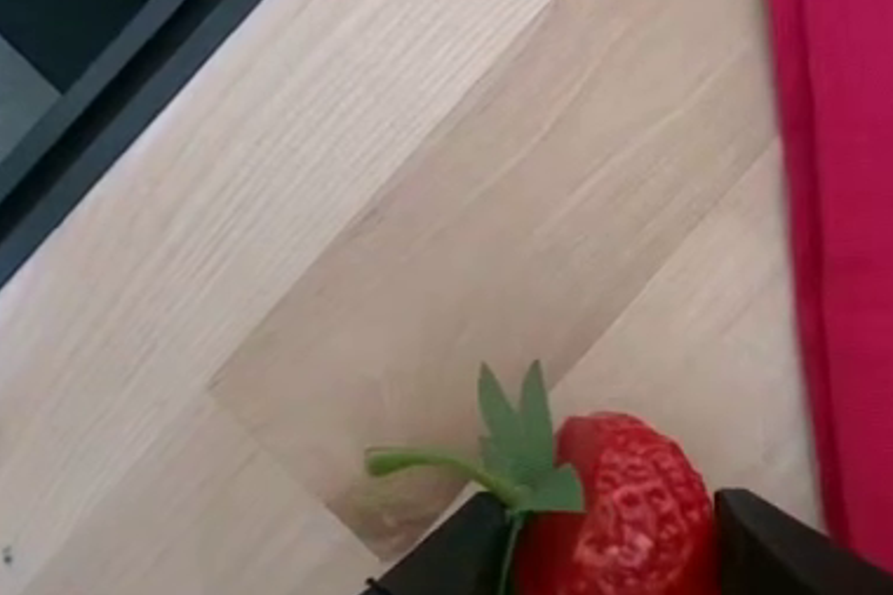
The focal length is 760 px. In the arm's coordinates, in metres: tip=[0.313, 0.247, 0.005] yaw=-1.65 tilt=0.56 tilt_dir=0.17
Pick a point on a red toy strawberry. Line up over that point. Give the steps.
Red toy strawberry: pixel (609, 575)
Going straight down, the gripper lands at: (610, 521)
Gap right in the image ≈ 0.000 m
Gap up in the image ≈ -0.006 m
Image right, in the arm's axes = (cos(yaw), sin(yaw)) = (cos(-1.65), sin(-1.65)) = (-0.079, -0.997)
Image up, in the arm's axes = (-sin(yaw), cos(yaw)) = (0.997, -0.079)
Move = gap right * image right + gap up * image up = 0.000 * (-0.079, -0.997) + (-0.006) * (0.997, -0.079) = (-0.006, 0.000) m
Goal = tip + move = (0.313, 0.247) + (-0.006, 0.000) = (0.307, 0.247) m
Distance to move = sqrt((-0.006)^2 + 0.000^2) = 0.006 m
Lined up already (within 0.02 m)? 0.006 < 0.02, so yes
